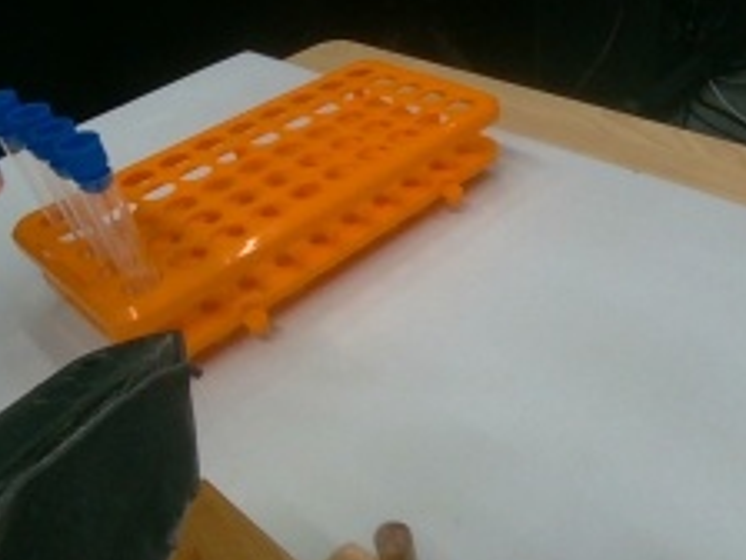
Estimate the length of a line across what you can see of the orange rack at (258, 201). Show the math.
Real size ≈ 23.8 cm
Opposite edges: (77, 306), (494, 106)
Size in pixels = √((494 - 77)² + (306 - 106)²) = 462 px
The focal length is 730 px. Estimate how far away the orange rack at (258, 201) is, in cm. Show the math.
Depth = focal length · real size / size in pixels = 730 · 23.8 / 462 = 37.6 cm
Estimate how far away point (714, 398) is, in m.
0.296
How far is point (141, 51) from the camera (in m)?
1.182
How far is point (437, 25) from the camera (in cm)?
163.9
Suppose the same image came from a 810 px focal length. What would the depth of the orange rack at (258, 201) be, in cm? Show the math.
Depth = focal length · real size / size in pixels = 810 · 23.8 / 462 = 41.7 cm
